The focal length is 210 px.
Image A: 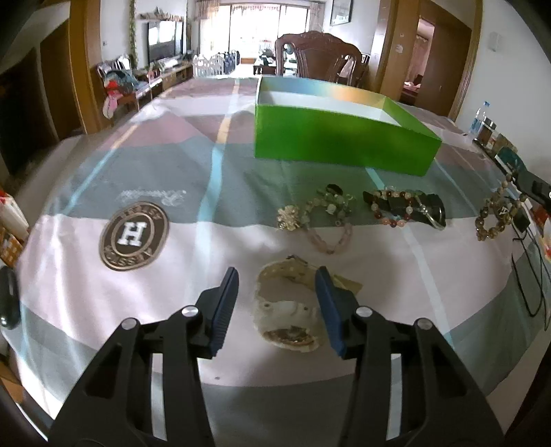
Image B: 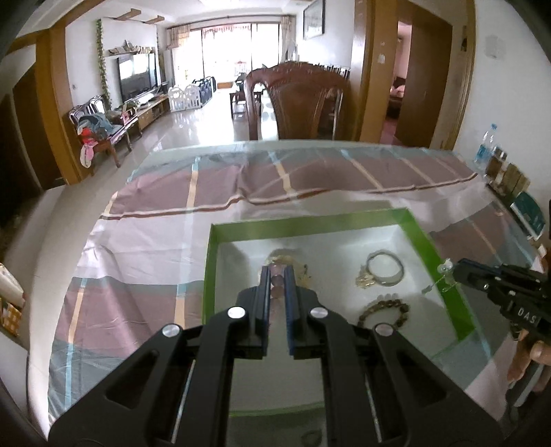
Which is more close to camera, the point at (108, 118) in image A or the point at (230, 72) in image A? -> the point at (108, 118) in image A
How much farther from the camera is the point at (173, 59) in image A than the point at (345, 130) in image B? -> 97.6 centimeters
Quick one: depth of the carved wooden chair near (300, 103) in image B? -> 78.5 centimeters
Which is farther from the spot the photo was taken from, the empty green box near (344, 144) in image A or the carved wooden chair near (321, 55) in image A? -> the carved wooden chair
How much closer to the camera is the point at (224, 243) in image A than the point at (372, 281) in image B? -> 9.0 centimeters
